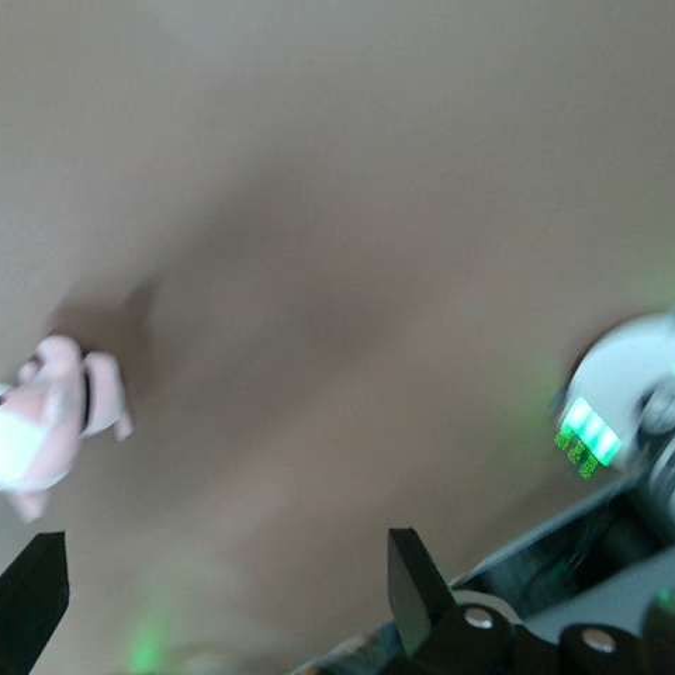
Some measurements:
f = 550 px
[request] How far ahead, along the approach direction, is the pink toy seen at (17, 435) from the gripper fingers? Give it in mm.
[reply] 332
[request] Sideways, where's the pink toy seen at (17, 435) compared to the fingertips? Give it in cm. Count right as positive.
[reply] -21.3
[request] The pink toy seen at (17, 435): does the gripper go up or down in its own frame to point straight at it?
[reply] down
